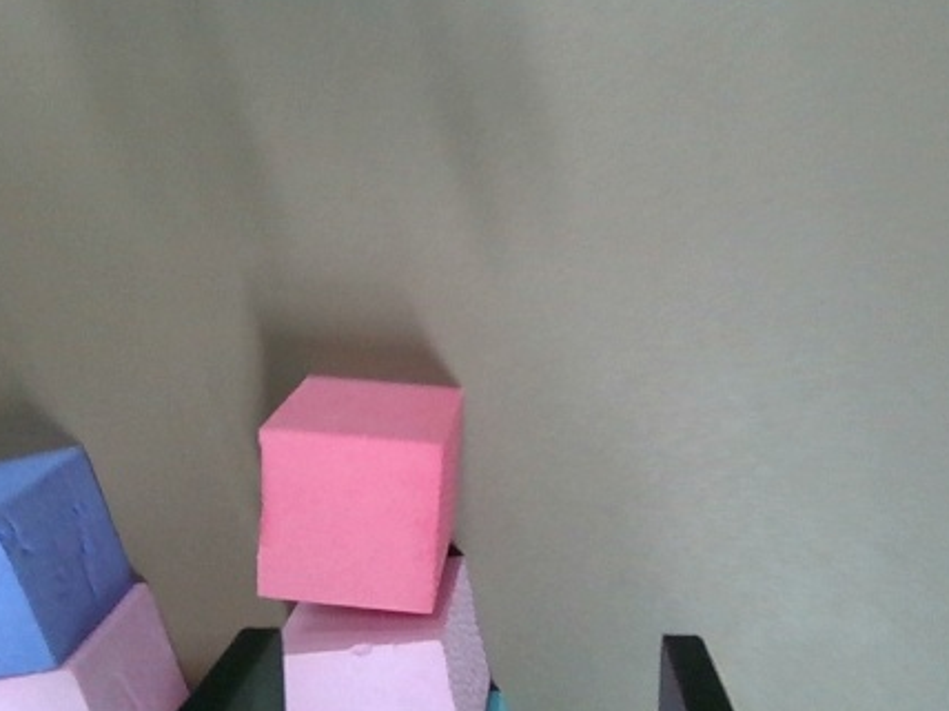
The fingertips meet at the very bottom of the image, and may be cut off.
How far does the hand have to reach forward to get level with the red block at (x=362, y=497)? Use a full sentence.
In the gripper's forward direction, the gap from the tips to the red block at (x=362, y=497) measures 108 mm.

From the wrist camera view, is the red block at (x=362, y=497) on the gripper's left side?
yes

